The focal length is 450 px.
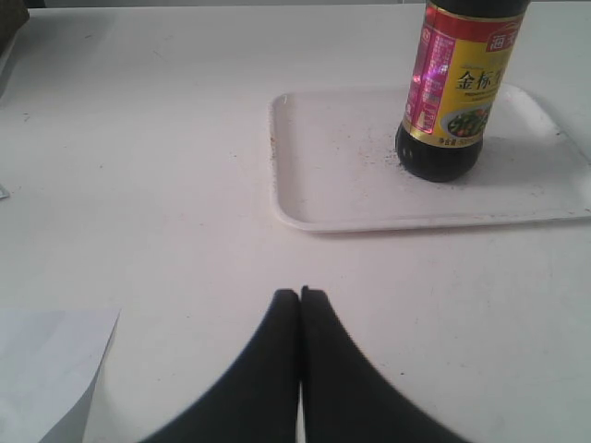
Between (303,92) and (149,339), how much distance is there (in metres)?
0.291

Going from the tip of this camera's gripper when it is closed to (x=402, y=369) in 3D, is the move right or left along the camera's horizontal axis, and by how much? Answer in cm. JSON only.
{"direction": "right", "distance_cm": 5.8}

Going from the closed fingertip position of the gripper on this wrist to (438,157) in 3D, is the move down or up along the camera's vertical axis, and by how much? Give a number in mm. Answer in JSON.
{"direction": "up", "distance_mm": 65}

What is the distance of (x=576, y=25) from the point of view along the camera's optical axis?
2.027 feet

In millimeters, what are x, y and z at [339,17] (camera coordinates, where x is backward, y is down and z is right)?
(-629, -252, 62)

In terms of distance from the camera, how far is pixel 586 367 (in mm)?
252

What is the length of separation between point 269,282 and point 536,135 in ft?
0.947

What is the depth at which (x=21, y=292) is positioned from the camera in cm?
29.0

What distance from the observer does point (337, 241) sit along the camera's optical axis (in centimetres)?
32.2

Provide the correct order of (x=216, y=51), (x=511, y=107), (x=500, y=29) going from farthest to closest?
(x=216, y=51), (x=511, y=107), (x=500, y=29)

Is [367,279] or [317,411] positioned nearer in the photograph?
[317,411]

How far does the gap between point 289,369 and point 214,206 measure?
0.277 metres

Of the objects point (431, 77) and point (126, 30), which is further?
point (126, 30)

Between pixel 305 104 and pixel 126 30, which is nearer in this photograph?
pixel 305 104

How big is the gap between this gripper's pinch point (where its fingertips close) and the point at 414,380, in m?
0.156

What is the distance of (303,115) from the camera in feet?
1.444

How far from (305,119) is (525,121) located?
0.209 metres

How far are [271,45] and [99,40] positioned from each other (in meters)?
0.217

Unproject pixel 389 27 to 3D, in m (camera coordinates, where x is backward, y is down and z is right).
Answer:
(-0.606, -0.230, 0.126)

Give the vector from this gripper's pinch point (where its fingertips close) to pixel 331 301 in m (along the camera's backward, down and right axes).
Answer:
(-0.164, 0.031, 0.021)

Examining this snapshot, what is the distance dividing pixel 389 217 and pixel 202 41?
366mm

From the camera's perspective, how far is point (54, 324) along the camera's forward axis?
273 millimetres

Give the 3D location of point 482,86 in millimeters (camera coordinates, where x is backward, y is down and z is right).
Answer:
(-305, -77, 125)

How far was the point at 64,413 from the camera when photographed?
0.235 meters

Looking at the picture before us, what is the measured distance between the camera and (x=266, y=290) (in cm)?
29.0

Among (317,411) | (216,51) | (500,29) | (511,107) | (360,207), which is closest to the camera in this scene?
(317,411)

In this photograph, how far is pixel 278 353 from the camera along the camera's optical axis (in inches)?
3.32
